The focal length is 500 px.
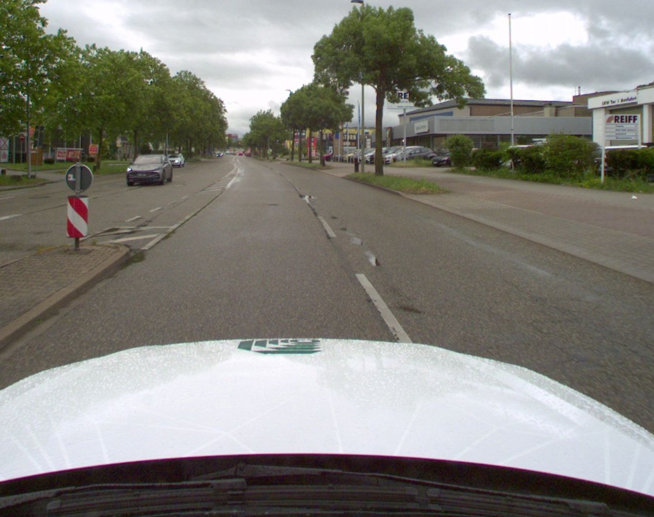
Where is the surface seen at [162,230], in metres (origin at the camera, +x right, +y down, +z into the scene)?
(-3.48, -0.55, 10.39)

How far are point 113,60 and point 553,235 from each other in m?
37.1

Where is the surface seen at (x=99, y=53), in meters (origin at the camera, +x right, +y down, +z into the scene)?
(-18.79, -16.29, 37.17)

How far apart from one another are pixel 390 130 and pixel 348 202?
49.0m

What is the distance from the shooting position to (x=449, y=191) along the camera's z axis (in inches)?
685

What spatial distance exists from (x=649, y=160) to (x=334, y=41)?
39.3ft

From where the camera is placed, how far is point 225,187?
23.0 metres

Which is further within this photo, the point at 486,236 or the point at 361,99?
the point at 361,99

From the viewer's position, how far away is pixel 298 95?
41.5 meters

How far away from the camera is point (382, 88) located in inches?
913

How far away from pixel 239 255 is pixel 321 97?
4275 cm

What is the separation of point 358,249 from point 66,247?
4.77 meters

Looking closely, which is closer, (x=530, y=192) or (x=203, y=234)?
(x=203, y=234)

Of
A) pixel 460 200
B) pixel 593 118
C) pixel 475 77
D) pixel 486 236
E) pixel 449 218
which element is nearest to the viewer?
pixel 486 236

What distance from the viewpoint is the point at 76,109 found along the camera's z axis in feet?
116

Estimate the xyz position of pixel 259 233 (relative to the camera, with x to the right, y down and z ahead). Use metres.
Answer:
(-1.36, -0.47, 9.93)

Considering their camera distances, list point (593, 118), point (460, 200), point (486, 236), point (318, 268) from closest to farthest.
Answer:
1. point (318, 268)
2. point (486, 236)
3. point (460, 200)
4. point (593, 118)

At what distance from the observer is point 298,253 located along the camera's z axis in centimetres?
801

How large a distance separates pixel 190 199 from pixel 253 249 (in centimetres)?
979

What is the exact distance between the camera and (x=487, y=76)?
21.5 metres

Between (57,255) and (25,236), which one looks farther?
(25,236)

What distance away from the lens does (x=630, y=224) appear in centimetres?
1008

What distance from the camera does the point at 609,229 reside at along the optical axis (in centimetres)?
964
